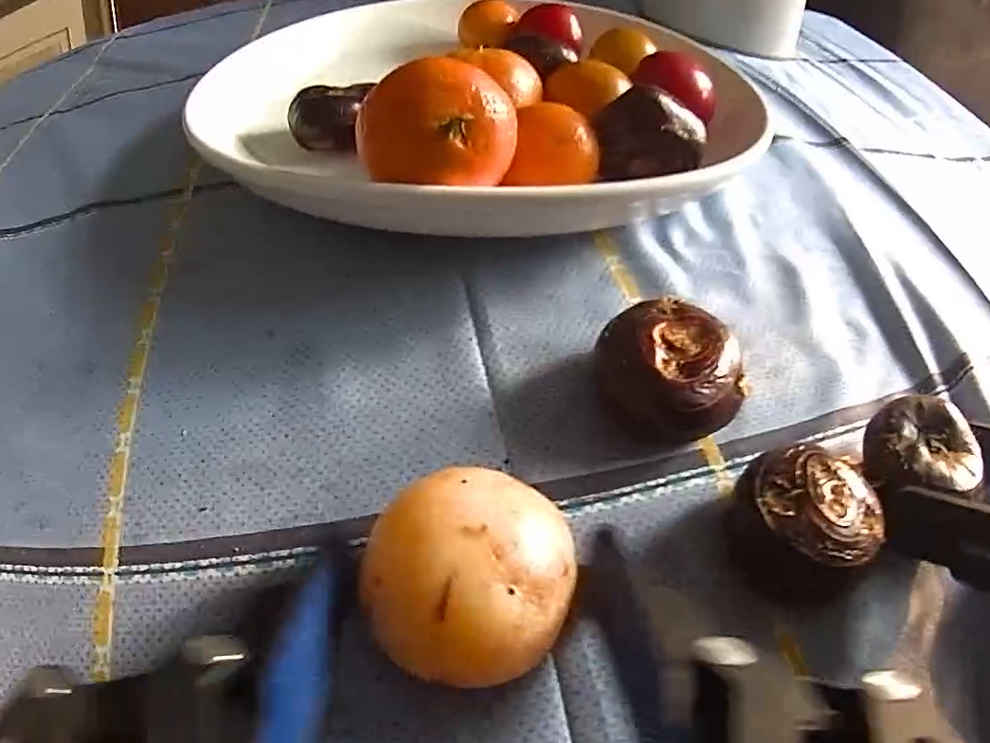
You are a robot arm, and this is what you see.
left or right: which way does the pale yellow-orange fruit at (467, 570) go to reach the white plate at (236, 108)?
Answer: left
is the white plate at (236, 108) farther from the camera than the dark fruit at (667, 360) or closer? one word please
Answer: farther
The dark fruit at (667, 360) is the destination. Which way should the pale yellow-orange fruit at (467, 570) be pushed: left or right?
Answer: right
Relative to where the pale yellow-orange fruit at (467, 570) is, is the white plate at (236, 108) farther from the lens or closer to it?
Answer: farther
